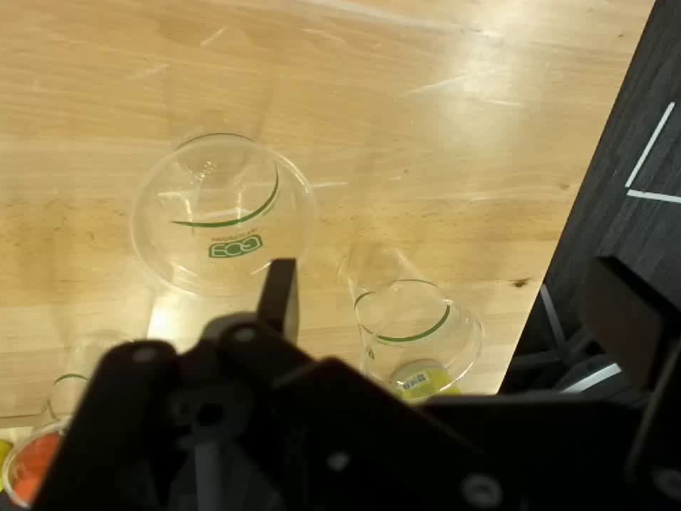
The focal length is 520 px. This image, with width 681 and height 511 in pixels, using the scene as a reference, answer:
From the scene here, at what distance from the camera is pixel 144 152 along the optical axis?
34.8cm

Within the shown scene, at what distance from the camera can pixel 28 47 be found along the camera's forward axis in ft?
0.986

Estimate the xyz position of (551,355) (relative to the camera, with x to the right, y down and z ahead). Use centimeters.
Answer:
(74.6, 35.5, 181.1)

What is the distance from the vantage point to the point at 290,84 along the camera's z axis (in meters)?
0.348

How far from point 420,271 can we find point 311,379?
385 mm

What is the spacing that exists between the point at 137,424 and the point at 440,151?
1.164 ft

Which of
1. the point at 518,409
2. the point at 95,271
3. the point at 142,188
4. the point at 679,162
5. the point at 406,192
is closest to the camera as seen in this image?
the point at 518,409

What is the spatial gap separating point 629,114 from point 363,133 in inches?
57.97

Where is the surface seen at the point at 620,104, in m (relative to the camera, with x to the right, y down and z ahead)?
(0.827, -0.446, 1.510)

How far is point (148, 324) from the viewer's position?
1.381 ft

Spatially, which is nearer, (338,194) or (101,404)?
(101,404)

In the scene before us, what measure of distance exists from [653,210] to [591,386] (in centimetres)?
67.0

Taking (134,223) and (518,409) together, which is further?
(134,223)

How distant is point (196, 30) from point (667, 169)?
5.942 ft

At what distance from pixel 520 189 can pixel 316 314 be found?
0.208 meters

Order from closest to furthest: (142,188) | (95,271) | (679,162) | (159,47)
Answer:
(159,47) < (142,188) < (95,271) < (679,162)

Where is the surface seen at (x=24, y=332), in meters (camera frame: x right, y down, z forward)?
(-0.234, 0.057, 0.396)

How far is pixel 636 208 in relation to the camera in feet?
5.760

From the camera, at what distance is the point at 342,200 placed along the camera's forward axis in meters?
0.406

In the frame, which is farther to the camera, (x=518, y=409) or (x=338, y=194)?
(x=338, y=194)

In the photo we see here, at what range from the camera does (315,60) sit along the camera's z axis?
1.128ft

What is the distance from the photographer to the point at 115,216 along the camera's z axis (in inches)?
14.44

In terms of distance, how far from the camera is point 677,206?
5.881 feet
